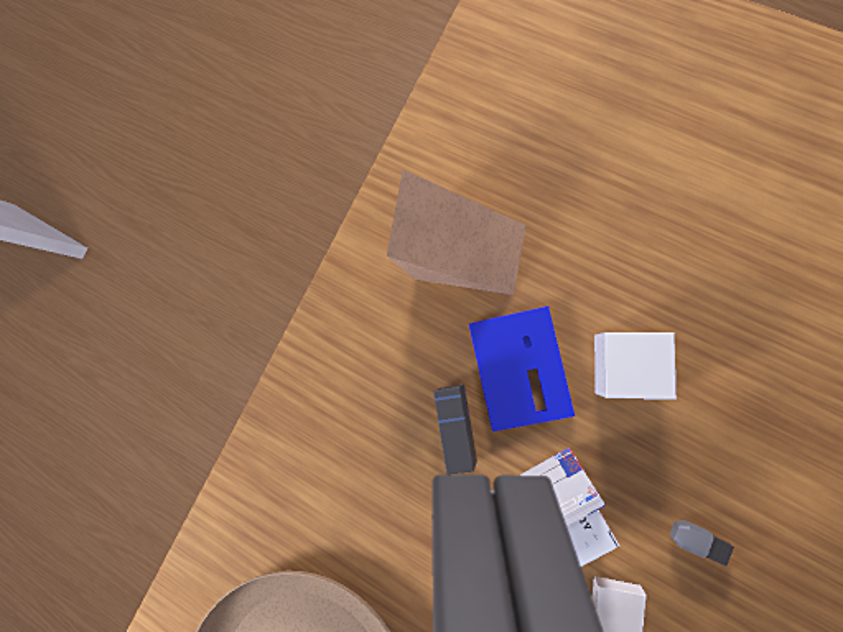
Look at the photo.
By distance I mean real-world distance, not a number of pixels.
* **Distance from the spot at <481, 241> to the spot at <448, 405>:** 127 mm
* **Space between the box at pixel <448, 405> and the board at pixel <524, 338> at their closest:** 15 mm
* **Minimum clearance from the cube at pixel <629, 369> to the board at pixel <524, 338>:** 20 mm
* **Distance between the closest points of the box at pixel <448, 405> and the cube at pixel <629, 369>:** 100 mm
